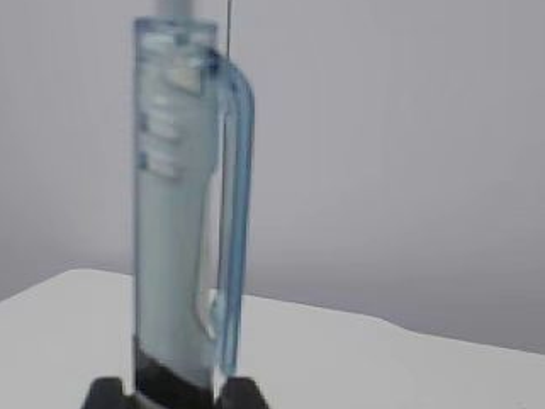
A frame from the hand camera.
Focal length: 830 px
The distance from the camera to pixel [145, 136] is 0.10 m.
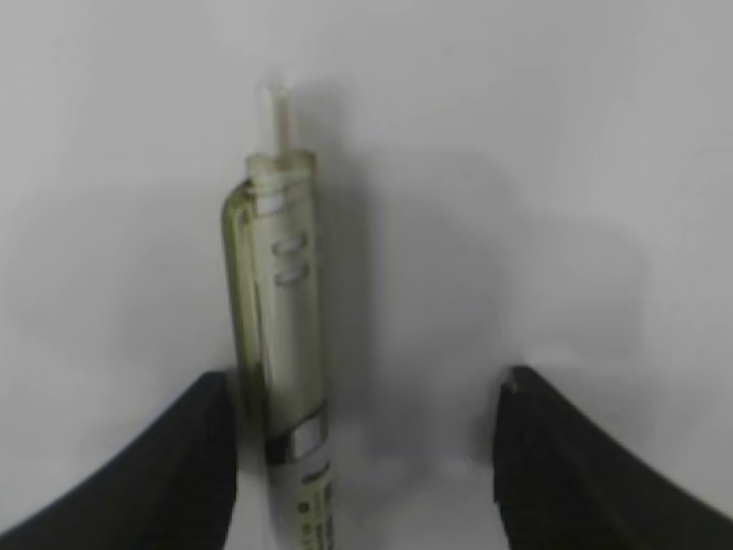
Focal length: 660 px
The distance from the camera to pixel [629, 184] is 0.11 m.
